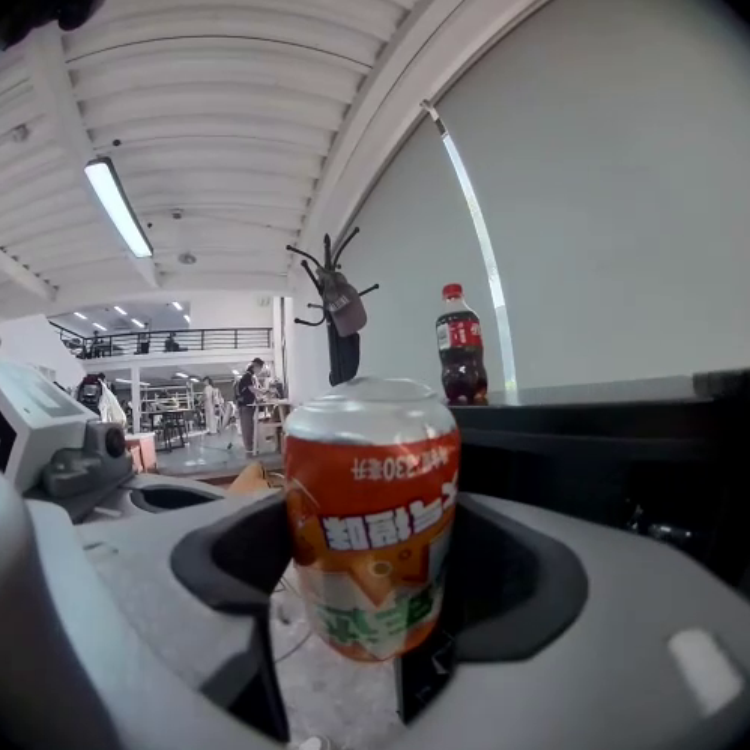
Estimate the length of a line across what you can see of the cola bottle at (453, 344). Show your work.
Physical size ~ 5.6 cm
Opposite edges: (439, 346), (481, 341)
Apparent size = sqrt((481 - 439)**2 + (346 - 341)**2) = 42 px
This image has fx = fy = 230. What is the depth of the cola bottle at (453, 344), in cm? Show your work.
Distance from the camera = focal length * physical size / apparent size = 230 * 5.6 / 42 = 30.7 cm
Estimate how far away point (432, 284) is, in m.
1.002
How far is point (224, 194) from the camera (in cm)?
148.5
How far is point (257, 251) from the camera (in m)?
2.443
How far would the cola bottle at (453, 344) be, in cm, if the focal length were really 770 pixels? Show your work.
Distance from the camera = focal length * physical size / apparent size = 770 * 5.6 / 42 = 102.7 cm
